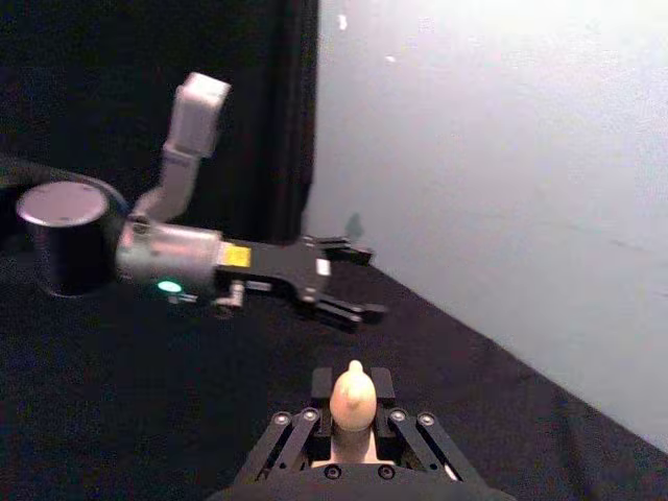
**Farther one, the spot at pixel 218,479 or the spot at pixel 89,114?**
The spot at pixel 89,114.

**what is distance of the spot at pixel 233,65 to the camera
[centimetres]**
88.7 centimetres.

**Compared with the spot at pixel 289,405, is the spot at pixel 480,52 farther from the camera? (yes/no)**
Yes.

